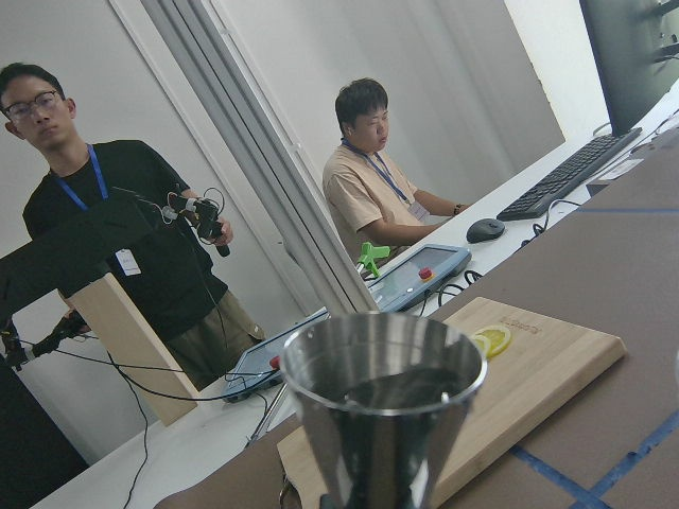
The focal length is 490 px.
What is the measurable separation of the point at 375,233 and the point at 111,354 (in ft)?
3.096

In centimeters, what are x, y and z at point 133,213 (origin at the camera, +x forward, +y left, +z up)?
(115.9, 48.6, 10.3)

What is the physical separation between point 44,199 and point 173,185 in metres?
0.387

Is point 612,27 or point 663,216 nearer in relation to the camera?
point 663,216

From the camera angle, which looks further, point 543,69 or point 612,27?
point 543,69

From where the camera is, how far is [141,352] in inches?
46.91

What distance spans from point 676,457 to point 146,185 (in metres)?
1.574

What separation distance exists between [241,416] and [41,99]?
1.081 meters

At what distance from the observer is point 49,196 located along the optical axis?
1.503 meters

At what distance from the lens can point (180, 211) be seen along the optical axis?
122.6cm

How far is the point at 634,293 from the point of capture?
52.2 centimetres

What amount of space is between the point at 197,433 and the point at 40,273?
50.9 cm

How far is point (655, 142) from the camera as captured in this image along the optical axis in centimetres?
99.0

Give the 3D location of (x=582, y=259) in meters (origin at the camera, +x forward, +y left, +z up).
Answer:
(0.645, -0.318, -0.003)

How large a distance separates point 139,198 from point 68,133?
503 millimetres

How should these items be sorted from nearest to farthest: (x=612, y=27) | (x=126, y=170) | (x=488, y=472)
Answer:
(x=488, y=472)
(x=612, y=27)
(x=126, y=170)

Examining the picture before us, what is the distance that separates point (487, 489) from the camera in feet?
1.305

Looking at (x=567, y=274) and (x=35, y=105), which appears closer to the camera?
(x=567, y=274)

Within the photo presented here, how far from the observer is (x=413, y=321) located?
23.4 centimetres

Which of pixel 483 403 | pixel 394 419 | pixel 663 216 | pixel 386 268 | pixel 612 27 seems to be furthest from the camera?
pixel 386 268

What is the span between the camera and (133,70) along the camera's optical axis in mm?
2291

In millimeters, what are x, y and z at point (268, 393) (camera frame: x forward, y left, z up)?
(1067, 153, -295)

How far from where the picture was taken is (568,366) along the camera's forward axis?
0.451 meters
